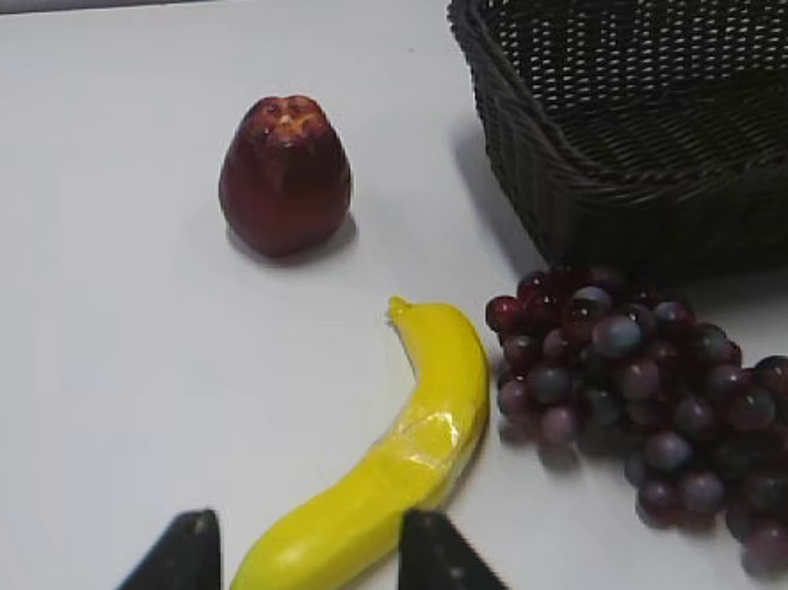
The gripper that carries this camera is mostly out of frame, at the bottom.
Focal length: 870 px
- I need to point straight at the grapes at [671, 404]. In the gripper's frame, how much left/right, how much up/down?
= Right 153 millimetres, down 79 millimetres.
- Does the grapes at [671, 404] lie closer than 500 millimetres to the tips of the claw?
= Yes.
